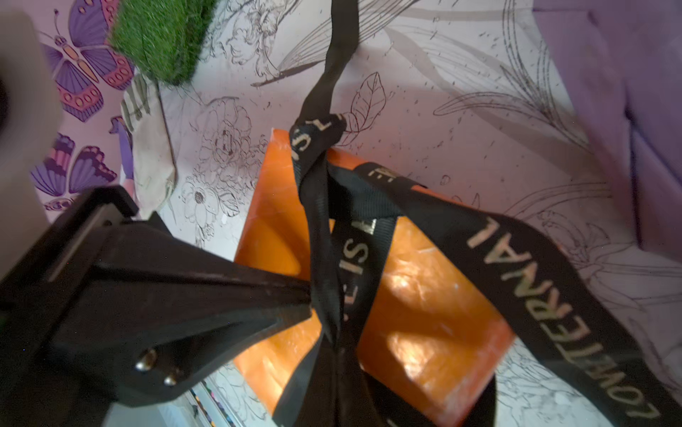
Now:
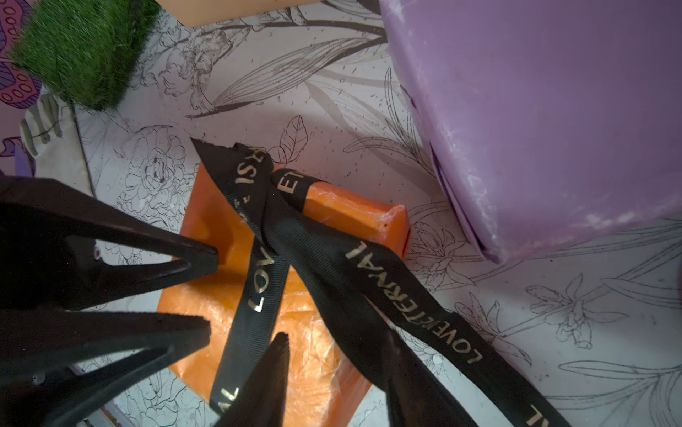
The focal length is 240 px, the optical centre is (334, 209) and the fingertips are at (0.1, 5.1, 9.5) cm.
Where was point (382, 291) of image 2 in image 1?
[522, 306]
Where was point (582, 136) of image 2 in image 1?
out of view
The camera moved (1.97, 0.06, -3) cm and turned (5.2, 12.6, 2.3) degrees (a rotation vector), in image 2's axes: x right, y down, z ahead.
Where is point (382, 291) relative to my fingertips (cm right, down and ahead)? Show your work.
Match in image 1: (522, 306)
Lens distortion: small
Corrected for the turn = (522, 306) rotated by (-5.2, -12.6, -2.3) degrees = (457, 311)
Shift in x = 457 - 382 = 75 px
Pixels from centre = 457 - 334 = 123 px
Depth = (focal length · move right - pixels from centre · move ahead) / shift = (240 · 1.97 - 123 · (-3)) / 75 = (472.8 - (-369)) / 75 = 841.8 / 75 = 11.2 cm
Right of the camera ≈ 2.2 cm
Down from the camera ≈ 3.6 cm
From the fingertips = (right, down, depth) - fingertips = (2.2, 3.6, 11.2) - (0.1, 5.1, 9.5) = (2.1, -1.5, 1.7) cm
If I closed now, would that point be between the fingertips? no
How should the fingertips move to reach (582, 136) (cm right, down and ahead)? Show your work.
Match in image 1: out of view, so can't triangulate
Depth ≈ 8.5 cm
Right of the camera ≈ 8.8 cm
Down from the camera ≈ -2.4 cm
From the fingertips = (right, down, depth) - fingertips = (8.8, -2.4, 8.5) - (0.1, 5.1, 9.5) = (8.7, -7.5, -1.0) cm
If I closed now, would that point be between the fingertips? no
